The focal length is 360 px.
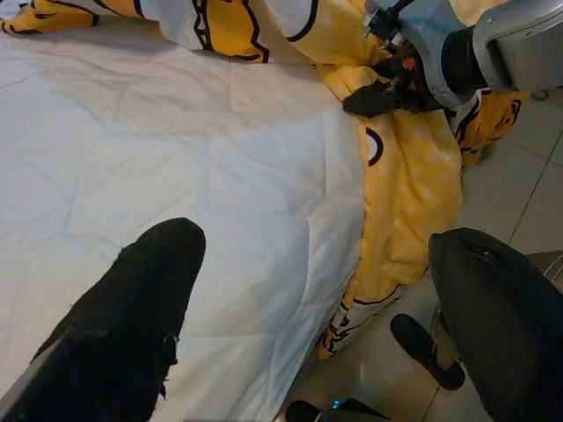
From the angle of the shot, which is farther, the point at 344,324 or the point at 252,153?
the point at 344,324

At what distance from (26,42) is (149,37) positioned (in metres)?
0.14

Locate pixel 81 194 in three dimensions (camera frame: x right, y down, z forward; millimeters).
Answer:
(-184, -17, 329)

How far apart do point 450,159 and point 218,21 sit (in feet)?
0.91

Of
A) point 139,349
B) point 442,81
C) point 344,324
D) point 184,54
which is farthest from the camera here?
point 344,324

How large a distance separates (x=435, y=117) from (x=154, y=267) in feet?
1.17

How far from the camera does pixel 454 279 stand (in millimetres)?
87

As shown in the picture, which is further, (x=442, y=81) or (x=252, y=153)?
(x=252, y=153)

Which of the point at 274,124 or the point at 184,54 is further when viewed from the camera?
the point at 184,54

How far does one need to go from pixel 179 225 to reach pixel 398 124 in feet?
1.06

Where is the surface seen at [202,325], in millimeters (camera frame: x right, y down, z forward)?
(-63, 88, 285)

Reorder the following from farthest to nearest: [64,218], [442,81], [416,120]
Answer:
[416,120], [64,218], [442,81]

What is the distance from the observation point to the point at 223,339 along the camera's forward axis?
289 millimetres

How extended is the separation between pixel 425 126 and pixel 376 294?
0.20m

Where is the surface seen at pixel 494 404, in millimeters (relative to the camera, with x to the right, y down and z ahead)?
(42, 38, 72)

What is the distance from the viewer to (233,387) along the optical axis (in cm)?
29.2

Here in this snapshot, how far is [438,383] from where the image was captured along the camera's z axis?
0.81 meters

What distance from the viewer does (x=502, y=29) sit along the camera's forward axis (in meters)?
0.23

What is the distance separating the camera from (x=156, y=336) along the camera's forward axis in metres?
0.07

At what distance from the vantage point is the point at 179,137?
1.177ft

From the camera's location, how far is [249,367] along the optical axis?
30.0 cm

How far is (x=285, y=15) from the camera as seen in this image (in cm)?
31.9

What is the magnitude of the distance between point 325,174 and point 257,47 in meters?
0.16
